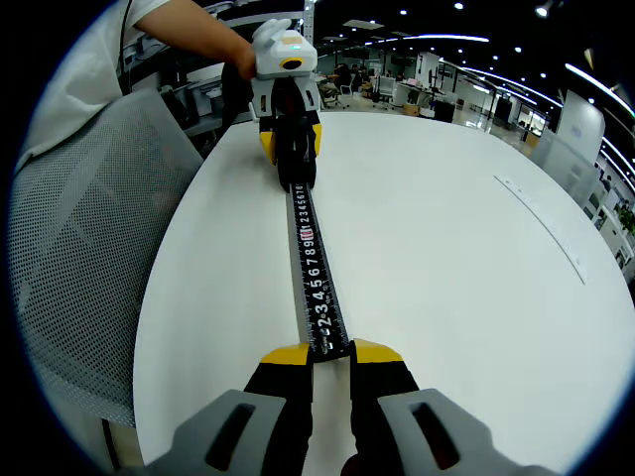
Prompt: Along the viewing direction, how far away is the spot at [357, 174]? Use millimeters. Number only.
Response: 280

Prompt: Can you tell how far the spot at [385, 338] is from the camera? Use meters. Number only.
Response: 0.132

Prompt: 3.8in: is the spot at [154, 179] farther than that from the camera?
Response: Yes

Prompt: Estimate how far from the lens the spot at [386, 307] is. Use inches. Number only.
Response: 5.8

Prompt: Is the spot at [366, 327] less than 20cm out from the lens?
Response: Yes

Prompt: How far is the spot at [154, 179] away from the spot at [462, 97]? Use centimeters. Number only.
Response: 618.3

